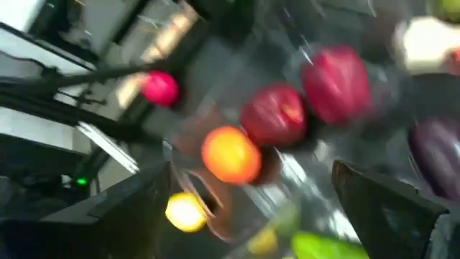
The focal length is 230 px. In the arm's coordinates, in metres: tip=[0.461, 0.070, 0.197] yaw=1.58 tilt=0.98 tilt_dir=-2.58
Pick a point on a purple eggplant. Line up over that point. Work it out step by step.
Purple eggplant: at (435, 135)
Where the gripper would land: (357, 207)
Gap right in the image ≈ 0.080 m
Gap up in the image ≈ 0.052 m
Image right, in the arm's axes = (cos(yaw), sin(yaw)) = (cos(1.58), sin(1.58)) = (-0.009, 1.000)
Image up, in the arm's axes = (-sin(yaw), cos(yaw)) = (-1.000, -0.009)
Move = gap right × image right + gap up × image up = 0.080 × (-0.009, 1.000) + 0.052 × (-1.000, -0.009) = (-0.053, 0.080) m
Target = tip + move = (0.461, 0.070) + (-0.053, 0.080) = (0.408, 0.150) m
Length of the move = √((-0.053)² + 0.080²) = 0.096 m
Already lined up (within 0.02 m)? 0.096 ≥ 0.02, so no
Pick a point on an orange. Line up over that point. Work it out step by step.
Orange: at (231, 153)
Where the gripper would land: (357, 207)
Gap right in the image ≈ -0.118 m
Gap up in the image ≈ 0.067 m
Image right, in the arm's axes = (cos(yaw), sin(yaw)) = (cos(1.58), sin(1.58)) = (-0.009, 1.000)
Image up, in the arm's axes = (-sin(yaw), cos(yaw)) = (-1.000, -0.009)
Move = gap right × image right + gap up × image up = -0.118 × (-0.009, 1.000) + 0.067 × (-1.000, -0.009) = (-0.066, -0.119) m
Target = tip + move = (0.461, 0.070) + (-0.066, -0.119) = (0.395, -0.049) m
Length of the move = √((-0.066)² + (-0.119)²) = 0.136 m
Already lined up (within 0.02 m)? 0.136 ≥ 0.02, so no
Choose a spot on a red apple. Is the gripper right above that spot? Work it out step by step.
Red apple: at (274, 114)
Where the gripper would land: (357, 207)
Gap right in the image ≈ -0.053 m
Gap up in the image ≈ 0.099 m
Image right, in the arm's axes = (cos(yaw), sin(yaw)) = (cos(1.58), sin(1.58)) = (-0.009, 1.000)
Image up, in the arm's axes = (-sin(yaw), cos(yaw)) = (-1.000, -0.009)
Move = gap right × image right + gap up × image up = -0.053 × (-0.009, 1.000) + 0.099 × (-1.000, -0.009) = (-0.099, -0.054) m
Target = tip + move = (0.461, 0.070) + (-0.099, -0.054) = (0.362, 0.016) m
Length of the move = √((-0.099)² + (-0.054)²) = 0.113 m
Lined up (within 0.02 m)? 0.113 ≥ 0.02, so no
